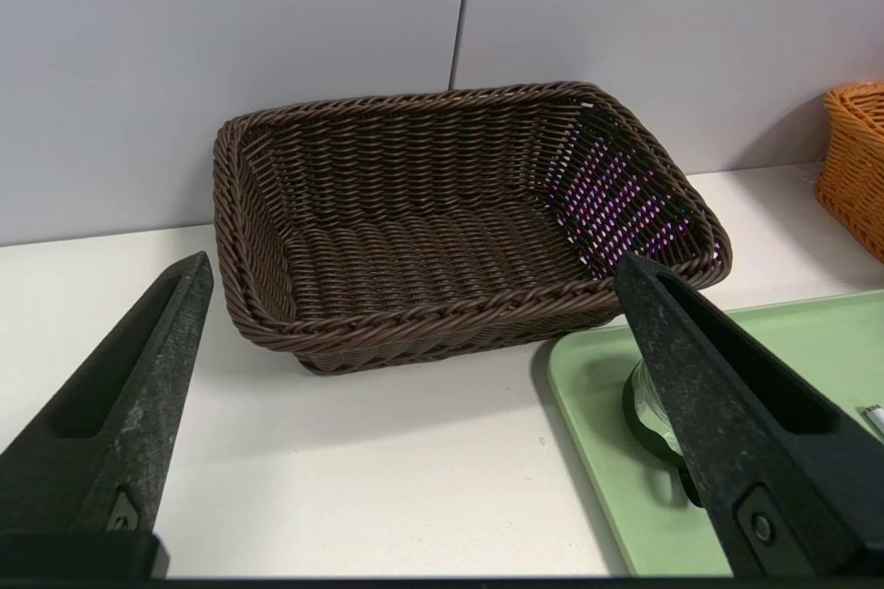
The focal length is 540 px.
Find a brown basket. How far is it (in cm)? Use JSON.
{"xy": [434, 214], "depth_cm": 45.6}
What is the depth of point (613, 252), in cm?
40.0
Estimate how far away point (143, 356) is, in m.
0.086
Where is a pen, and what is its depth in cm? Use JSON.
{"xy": [875, 414], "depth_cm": 35.0}
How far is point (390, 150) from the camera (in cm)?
41.3
